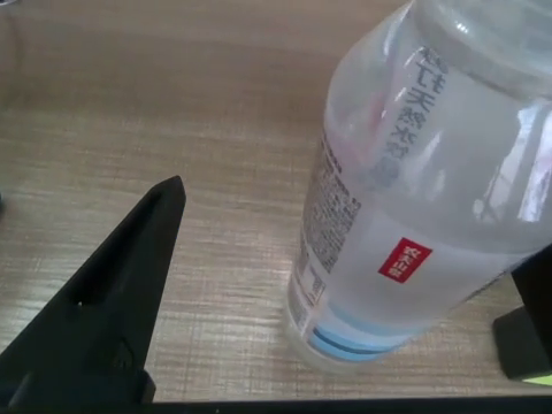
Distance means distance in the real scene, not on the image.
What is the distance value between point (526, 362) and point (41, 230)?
27.7 cm

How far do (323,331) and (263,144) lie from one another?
16.3 centimetres

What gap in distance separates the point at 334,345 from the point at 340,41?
289 millimetres

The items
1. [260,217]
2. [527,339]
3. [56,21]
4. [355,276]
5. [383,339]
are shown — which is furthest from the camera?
[56,21]

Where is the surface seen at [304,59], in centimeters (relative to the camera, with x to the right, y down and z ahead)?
(2.5, -13.0, 32.8)

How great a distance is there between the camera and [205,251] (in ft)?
0.76

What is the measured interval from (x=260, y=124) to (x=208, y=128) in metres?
0.04

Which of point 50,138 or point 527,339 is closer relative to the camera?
point 527,339

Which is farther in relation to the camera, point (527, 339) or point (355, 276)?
point (527, 339)

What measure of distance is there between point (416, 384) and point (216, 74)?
0.871 ft

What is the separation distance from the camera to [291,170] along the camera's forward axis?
265mm

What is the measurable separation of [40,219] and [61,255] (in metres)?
0.03

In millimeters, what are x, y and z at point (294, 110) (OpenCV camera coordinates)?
(15, -75, 294)

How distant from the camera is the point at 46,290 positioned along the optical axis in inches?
8.30

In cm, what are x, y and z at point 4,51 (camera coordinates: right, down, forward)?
(-20.7, -11.9, 29.8)

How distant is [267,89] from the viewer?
0.30 metres

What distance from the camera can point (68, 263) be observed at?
0.22m

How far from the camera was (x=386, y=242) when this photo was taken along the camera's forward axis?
85mm

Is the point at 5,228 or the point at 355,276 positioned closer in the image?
the point at 355,276

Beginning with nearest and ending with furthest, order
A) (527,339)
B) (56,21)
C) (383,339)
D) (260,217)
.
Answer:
(383,339) → (527,339) → (260,217) → (56,21)

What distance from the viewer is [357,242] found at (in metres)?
0.09

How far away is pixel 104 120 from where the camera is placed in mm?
274

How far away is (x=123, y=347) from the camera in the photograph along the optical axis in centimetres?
8.0
